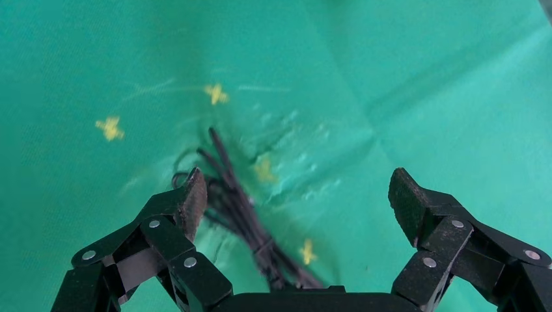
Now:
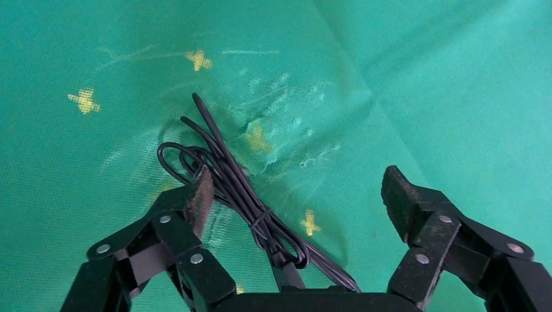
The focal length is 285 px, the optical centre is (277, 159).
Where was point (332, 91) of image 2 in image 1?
[337, 129]
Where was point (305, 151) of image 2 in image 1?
[308, 184]
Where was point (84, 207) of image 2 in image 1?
[102, 227]
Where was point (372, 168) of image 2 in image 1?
[369, 202]
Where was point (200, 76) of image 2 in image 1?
[217, 109]
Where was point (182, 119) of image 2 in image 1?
[197, 150]
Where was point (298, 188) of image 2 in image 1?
[299, 219]
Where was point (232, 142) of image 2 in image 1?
[241, 172]
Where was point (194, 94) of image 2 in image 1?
[210, 127]
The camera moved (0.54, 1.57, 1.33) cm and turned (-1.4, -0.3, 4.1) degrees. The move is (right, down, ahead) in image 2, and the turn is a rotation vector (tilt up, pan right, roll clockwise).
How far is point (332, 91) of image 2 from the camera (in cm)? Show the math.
Same point in image 1: (337, 129)
Lens distortion: small
Without the rotation = (337, 129) rotated by (1.4, 0.3, -4.1) degrees = (336, 118)
Shift in y = 118 - 91 = 27 px
Pixels from centre = 118 - 159 = -41 px
Depth = (focal length · move down - pixels from centre · move ahead) / shift = (285 · 1.57 - (-41) · 1.33) / 27 = (447.45 - (-54.53)) / 27 = 501.98 / 27 = 18.6 cm
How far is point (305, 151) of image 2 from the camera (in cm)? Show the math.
Same point in image 1: (308, 184)
Lens distortion: small
Without the rotation = (308, 184) rotated by (1.4, 0.3, -4.1) degrees = (311, 175)
Shift in y = 175 - 151 = 24 px
Pixels from centre = 175 - 159 = 16 px
Depth = (focal length · move down - pixels from centre · move ahead) / shift = (285 · 1.57 - 16 · 1.33) / 24 = (447.45 - 21.28) / 24 = 426.17 / 24 = 17.8 cm
